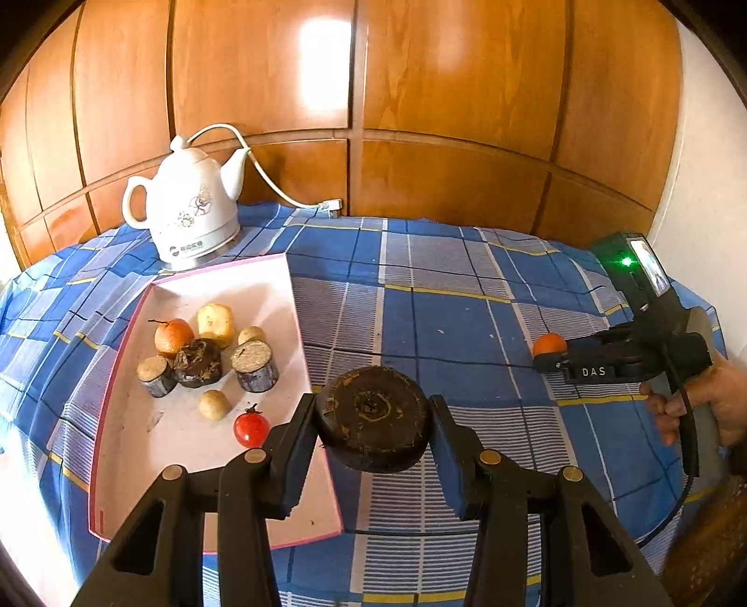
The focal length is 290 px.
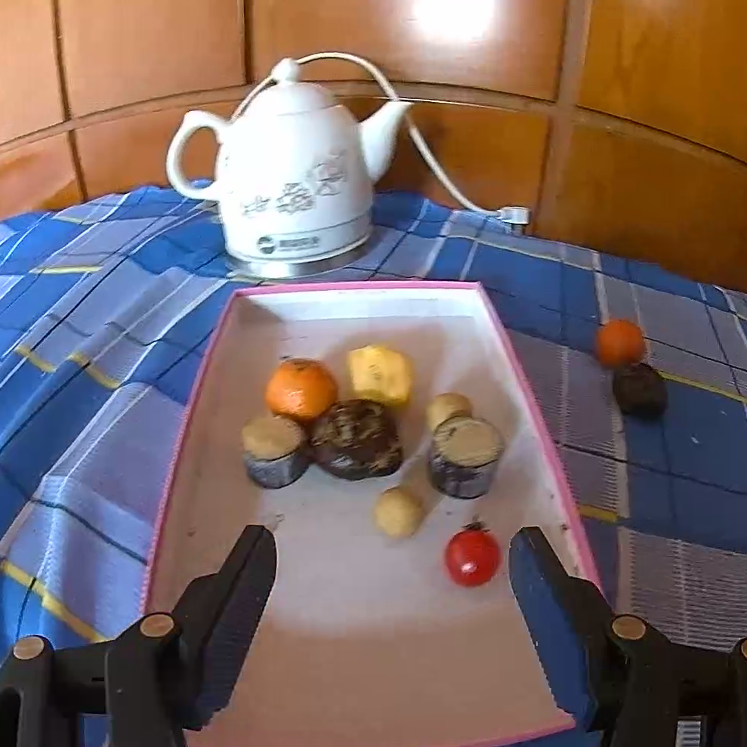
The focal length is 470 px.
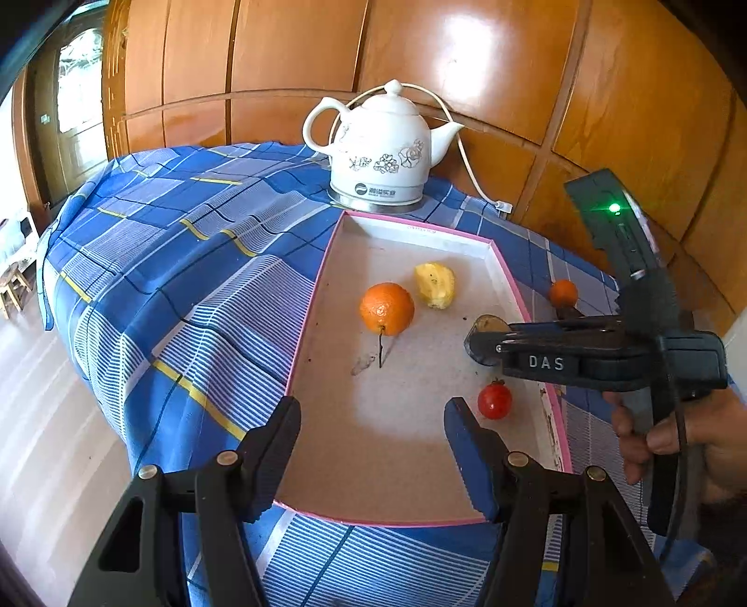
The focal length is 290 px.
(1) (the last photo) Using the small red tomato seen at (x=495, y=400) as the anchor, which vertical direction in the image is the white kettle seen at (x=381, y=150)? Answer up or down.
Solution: up
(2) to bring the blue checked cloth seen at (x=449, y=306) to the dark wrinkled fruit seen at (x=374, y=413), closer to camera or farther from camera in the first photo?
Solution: closer
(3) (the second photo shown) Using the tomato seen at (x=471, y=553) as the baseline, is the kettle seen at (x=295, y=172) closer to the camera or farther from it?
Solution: farther
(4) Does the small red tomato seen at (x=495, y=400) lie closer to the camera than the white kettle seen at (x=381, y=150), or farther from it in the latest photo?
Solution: closer
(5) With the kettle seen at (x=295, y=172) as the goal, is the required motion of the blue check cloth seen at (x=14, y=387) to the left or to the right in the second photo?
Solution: right
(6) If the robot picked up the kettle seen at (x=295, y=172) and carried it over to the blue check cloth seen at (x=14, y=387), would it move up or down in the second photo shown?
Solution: down
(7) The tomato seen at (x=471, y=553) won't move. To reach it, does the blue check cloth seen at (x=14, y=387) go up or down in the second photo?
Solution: down
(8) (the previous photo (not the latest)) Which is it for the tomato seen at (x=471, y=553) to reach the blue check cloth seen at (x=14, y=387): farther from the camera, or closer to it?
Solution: farther
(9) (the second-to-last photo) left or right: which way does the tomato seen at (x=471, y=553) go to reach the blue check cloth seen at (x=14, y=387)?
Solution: left
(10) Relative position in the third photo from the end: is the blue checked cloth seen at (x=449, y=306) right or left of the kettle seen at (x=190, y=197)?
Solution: right
